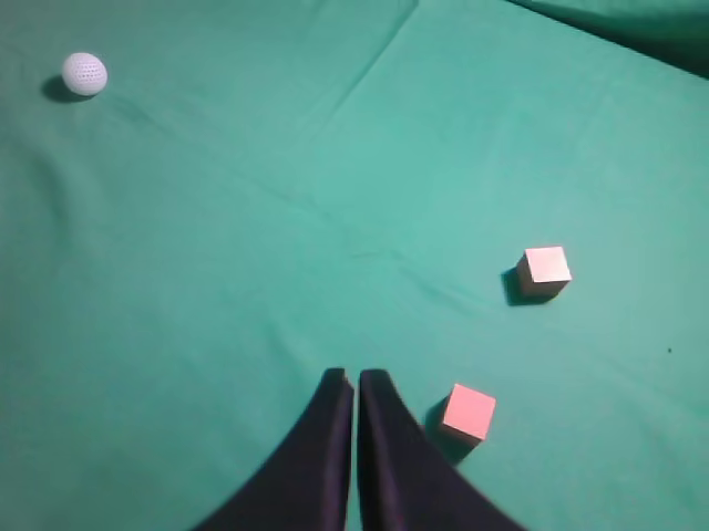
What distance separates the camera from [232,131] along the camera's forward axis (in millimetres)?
544

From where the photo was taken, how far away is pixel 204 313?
44.7 centimetres

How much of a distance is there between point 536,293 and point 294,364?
0.211 meters

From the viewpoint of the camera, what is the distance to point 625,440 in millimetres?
407

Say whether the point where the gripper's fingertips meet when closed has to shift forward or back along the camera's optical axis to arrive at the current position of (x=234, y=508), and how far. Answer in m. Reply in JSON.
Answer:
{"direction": "back", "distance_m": 0.054}

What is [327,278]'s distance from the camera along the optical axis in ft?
1.531

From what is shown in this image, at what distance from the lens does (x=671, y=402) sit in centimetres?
42.3

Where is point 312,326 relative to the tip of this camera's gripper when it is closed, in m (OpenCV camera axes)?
(-0.035, 0.041, 0.323)

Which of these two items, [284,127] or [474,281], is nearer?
[474,281]

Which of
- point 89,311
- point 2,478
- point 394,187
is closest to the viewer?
point 2,478

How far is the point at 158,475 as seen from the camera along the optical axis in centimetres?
38.4

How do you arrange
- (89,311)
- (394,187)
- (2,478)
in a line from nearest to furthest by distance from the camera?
(2,478), (89,311), (394,187)

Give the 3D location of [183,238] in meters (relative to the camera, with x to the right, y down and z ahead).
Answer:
(-0.153, -0.006, 0.481)

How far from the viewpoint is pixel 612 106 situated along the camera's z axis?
0.575 metres

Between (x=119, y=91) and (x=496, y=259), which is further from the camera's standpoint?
(x=119, y=91)

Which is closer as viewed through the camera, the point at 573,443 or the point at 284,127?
the point at 573,443

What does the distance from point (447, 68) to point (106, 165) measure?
0.365 m

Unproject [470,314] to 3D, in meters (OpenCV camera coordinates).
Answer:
(0.095, 0.058, 0.454)

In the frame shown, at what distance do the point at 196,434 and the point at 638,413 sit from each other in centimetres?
33.2

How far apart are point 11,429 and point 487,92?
0.524 m

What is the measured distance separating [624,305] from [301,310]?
27.1cm

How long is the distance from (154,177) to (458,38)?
36.6cm

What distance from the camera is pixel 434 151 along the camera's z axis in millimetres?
540

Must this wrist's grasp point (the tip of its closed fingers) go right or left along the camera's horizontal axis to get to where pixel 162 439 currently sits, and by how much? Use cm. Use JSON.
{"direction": "left", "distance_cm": 13.9}

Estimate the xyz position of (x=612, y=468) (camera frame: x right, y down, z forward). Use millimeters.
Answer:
(185, 162, 397)

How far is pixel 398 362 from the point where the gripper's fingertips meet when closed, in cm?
32.0

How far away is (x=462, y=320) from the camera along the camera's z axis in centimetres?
45.1
